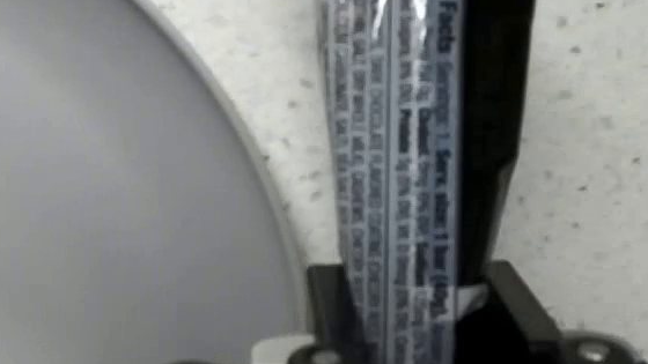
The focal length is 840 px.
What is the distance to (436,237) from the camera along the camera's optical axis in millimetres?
144

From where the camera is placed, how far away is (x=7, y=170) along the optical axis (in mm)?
221

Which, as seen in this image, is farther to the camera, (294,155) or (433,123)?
(294,155)

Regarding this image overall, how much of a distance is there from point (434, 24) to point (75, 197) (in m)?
0.123

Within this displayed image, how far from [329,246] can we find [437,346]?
8.4 cm

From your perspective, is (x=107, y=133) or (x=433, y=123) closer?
(x=433, y=123)

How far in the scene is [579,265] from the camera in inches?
8.96

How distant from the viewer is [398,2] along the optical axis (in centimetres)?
13.9

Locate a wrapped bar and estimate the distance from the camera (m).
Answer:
[397,76], 0.141 m

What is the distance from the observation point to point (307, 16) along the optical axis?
218 mm

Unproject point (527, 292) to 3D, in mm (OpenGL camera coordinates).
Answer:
(36, -20, -152)

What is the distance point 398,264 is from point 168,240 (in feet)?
0.306

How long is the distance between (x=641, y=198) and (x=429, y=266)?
0.103 meters

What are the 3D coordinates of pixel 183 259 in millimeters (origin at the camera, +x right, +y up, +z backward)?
(-38, -21, -223)

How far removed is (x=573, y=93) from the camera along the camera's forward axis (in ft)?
0.724

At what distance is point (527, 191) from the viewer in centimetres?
22.5

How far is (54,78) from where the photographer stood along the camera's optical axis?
8.53 inches
